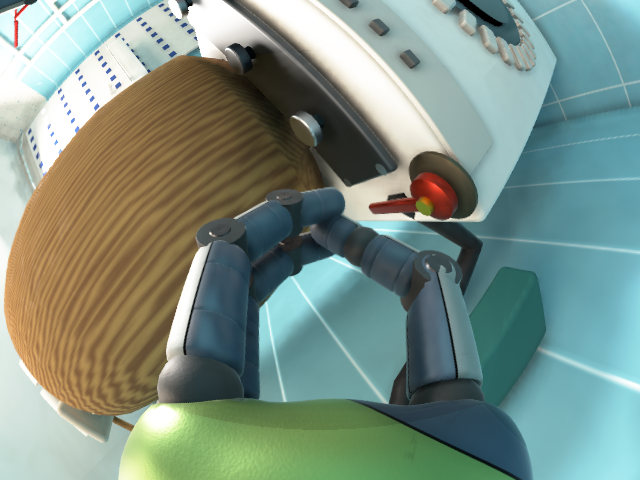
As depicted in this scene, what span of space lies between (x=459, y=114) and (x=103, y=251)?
1.586ft

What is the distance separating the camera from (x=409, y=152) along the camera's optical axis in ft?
0.804

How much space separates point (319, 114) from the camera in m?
0.284

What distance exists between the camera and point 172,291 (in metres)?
0.317

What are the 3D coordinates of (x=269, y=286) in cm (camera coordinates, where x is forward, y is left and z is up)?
(9.8, 2.1, -1.9)

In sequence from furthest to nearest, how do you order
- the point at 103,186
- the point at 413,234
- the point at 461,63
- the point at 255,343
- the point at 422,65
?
the point at 413,234 → the point at 103,186 → the point at 461,63 → the point at 422,65 → the point at 255,343

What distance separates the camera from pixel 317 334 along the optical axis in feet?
2.390

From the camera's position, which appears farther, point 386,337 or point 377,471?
point 386,337

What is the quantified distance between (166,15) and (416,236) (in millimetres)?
2816

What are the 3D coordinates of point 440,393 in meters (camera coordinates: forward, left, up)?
(0.044, -0.029, -0.036)

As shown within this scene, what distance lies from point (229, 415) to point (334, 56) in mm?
285

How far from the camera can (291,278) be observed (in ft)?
4.652

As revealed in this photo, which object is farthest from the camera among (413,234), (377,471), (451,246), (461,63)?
(413,234)

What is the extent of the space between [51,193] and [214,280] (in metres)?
0.467

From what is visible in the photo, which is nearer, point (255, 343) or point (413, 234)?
point (255, 343)

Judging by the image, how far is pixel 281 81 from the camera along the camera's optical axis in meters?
0.280

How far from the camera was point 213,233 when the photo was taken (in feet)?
0.240

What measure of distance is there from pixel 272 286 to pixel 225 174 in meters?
0.277

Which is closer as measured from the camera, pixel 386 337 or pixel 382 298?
pixel 386 337

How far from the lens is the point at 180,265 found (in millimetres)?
313

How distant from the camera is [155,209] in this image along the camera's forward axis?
0.278 meters

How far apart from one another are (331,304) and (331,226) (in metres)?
0.758

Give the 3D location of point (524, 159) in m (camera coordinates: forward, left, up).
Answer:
(0.576, -0.688, 0.271)
